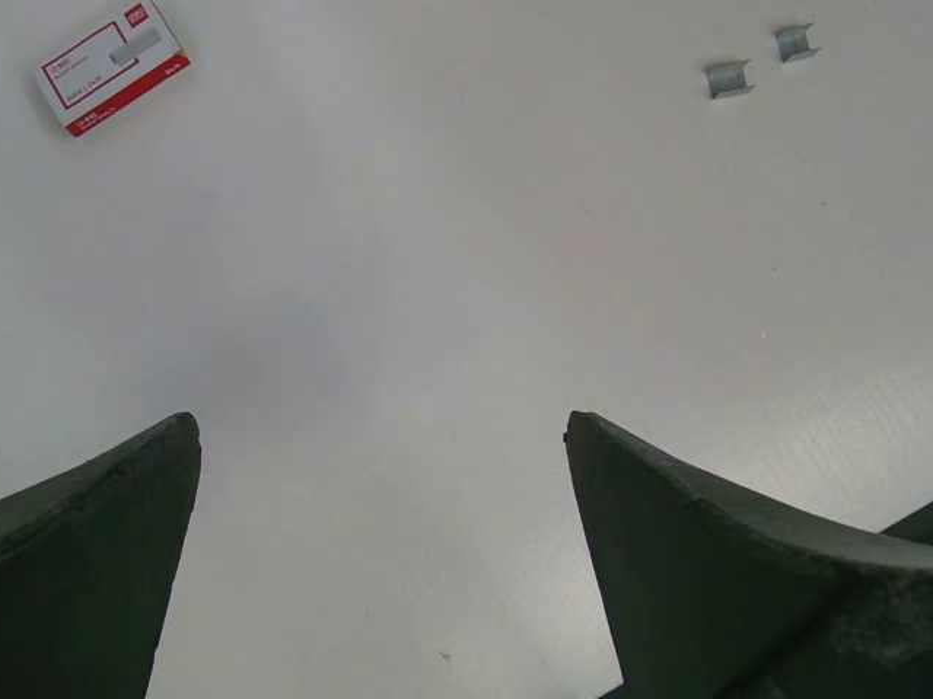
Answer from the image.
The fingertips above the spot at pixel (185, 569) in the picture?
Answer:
Yes.
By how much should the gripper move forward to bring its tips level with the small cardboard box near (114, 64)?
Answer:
218 mm.
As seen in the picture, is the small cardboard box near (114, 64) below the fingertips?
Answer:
No.
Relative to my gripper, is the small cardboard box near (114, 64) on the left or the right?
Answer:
Left.
